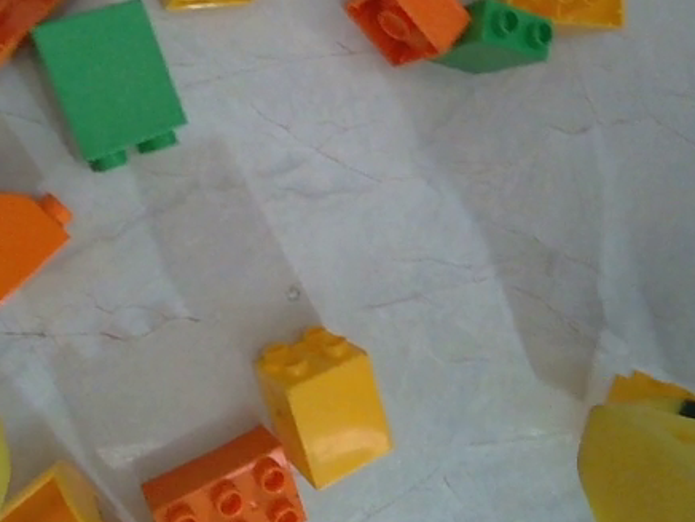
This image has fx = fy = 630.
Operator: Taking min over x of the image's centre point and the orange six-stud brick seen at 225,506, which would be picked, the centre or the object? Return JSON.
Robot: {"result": "the object"}
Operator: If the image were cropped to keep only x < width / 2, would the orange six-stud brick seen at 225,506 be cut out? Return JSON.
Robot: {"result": "no"}
